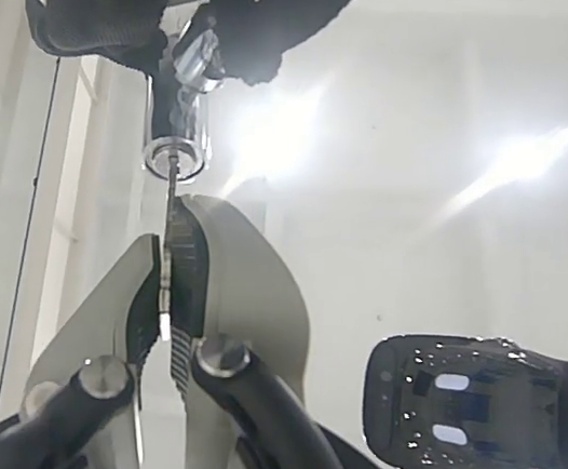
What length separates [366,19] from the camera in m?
3.772

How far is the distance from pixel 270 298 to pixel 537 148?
12.829 ft

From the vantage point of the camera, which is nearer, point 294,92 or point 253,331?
point 253,331

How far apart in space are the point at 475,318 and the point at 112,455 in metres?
3.764

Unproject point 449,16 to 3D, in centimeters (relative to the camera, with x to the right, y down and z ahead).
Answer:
(109.1, -144.0, 374.6)

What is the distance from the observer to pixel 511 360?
0.568m

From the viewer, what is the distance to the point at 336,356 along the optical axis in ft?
11.652

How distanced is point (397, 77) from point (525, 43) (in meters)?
0.759

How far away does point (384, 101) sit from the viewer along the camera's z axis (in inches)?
147.42

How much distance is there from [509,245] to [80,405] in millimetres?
3823

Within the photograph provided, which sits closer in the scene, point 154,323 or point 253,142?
point 154,323

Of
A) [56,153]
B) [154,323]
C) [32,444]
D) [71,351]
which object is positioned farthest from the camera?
[56,153]

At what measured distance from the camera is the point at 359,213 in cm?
367.9

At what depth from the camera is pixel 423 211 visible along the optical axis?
12.061 feet

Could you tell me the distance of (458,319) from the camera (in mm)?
3616

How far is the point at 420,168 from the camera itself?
3.704 metres

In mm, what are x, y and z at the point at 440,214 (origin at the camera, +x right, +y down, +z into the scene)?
(1000, -139, 3674)
